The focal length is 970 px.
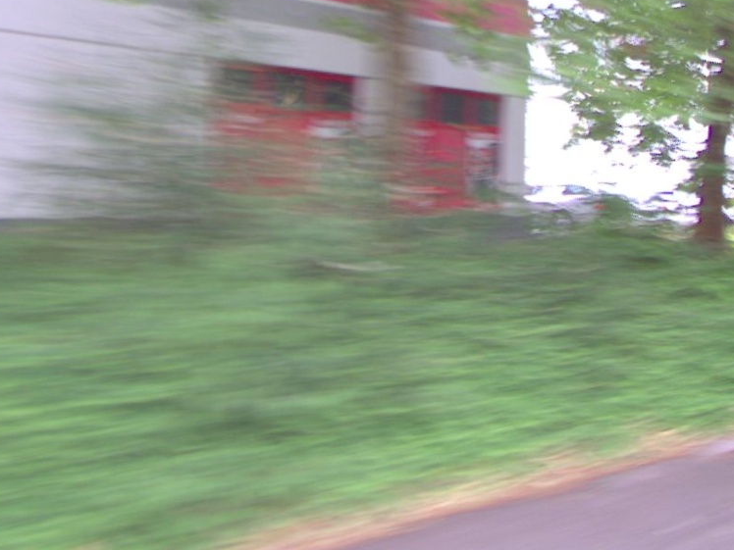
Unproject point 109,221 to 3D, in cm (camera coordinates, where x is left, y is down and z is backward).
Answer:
(149, -30, -550)

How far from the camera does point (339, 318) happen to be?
19.4 feet

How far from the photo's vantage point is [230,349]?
184 inches

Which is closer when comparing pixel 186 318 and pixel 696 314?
pixel 186 318

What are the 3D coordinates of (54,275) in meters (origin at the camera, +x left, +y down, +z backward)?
(1.76, 0.01, -5.32)

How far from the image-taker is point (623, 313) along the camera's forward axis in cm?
747

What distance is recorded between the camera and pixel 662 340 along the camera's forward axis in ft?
25.3

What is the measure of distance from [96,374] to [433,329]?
2.42 m

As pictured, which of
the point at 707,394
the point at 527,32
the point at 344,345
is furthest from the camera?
the point at 707,394

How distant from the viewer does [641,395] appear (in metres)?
7.44

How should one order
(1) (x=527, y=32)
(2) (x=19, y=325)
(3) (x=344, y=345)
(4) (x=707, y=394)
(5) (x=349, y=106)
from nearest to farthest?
(2) (x=19, y=325) < (3) (x=344, y=345) < (1) (x=527, y=32) < (4) (x=707, y=394) < (5) (x=349, y=106)

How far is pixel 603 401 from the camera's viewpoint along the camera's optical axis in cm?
677

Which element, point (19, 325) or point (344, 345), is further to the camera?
point (344, 345)

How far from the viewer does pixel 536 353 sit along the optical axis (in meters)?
6.67

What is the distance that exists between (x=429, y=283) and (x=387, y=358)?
1072 millimetres

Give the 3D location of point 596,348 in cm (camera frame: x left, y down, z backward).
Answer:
(-162, 51, -722)

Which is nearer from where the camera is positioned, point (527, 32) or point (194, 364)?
point (194, 364)

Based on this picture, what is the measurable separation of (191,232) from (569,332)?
285 centimetres

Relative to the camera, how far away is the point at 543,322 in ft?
24.2

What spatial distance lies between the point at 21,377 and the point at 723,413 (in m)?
5.57

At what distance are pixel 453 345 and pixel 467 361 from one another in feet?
0.58

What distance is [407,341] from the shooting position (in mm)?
5767

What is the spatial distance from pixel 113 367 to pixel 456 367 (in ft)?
7.93
